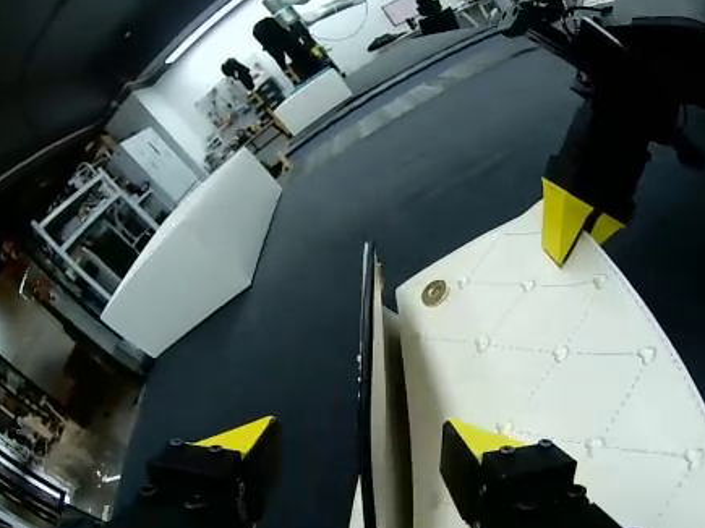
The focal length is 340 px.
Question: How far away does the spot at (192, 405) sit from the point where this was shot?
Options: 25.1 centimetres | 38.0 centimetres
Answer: 38.0 centimetres

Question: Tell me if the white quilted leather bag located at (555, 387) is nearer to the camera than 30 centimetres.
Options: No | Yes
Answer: Yes

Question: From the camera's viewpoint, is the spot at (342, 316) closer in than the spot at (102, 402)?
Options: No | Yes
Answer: Yes

